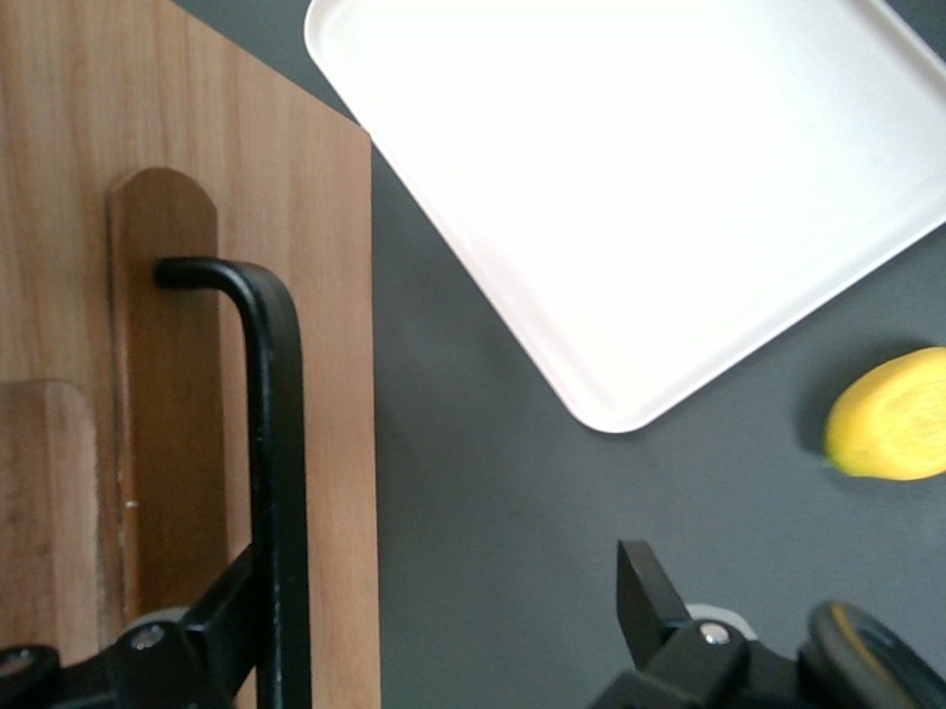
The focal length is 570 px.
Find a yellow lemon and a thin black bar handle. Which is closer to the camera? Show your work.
Yellow lemon: pixel (884, 432), depth: about 28.5 cm
Thin black bar handle: pixel (260, 296), depth: about 12.3 cm
Comparison: 12.3 < 28.5
Closer: thin black bar handle
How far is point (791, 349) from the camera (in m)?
0.332
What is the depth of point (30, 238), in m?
0.107
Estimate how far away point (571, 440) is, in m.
0.380
